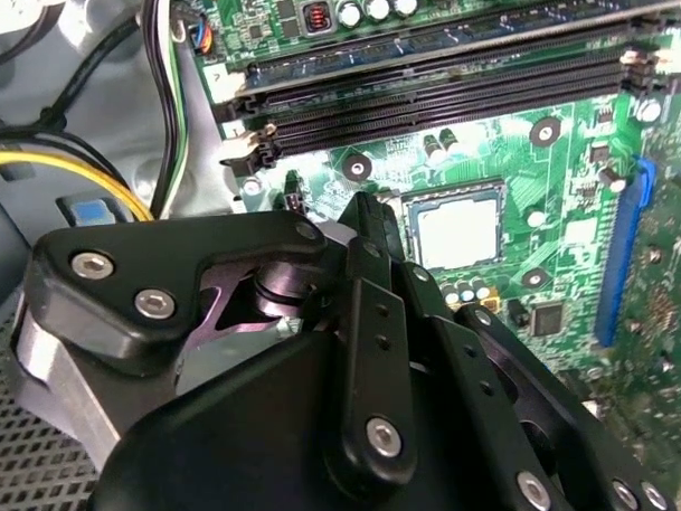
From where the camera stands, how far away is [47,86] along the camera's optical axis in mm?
164

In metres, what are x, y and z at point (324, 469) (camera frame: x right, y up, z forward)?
(-0.002, -0.030, 0.063)

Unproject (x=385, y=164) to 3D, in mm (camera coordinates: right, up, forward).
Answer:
(18, 36, 177)

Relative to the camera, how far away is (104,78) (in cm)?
16.3

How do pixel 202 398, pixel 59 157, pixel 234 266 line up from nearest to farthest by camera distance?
pixel 202 398
pixel 234 266
pixel 59 157

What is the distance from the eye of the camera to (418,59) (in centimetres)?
15.0

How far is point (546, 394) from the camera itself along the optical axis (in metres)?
0.099

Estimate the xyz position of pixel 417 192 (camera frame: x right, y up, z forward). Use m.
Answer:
(0.032, 0.026, 0.184)

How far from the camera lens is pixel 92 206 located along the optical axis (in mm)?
192

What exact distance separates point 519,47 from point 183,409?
15.1cm

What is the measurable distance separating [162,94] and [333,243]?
0.087 metres

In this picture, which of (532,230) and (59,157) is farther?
(532,230)

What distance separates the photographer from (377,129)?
0.164 m

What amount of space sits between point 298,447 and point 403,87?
13.2 cm

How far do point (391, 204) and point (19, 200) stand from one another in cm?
16.2

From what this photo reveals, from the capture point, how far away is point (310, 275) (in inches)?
4.34

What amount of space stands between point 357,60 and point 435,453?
0.107 metres

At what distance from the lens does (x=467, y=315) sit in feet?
0.391

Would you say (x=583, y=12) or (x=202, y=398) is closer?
(x=202, y=398)

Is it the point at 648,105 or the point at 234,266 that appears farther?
the point at 648,105

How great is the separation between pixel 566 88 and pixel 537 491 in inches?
5.53

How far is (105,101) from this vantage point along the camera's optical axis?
0.168 m

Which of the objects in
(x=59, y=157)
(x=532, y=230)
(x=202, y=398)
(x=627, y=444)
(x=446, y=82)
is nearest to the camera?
(x=202, y=398)
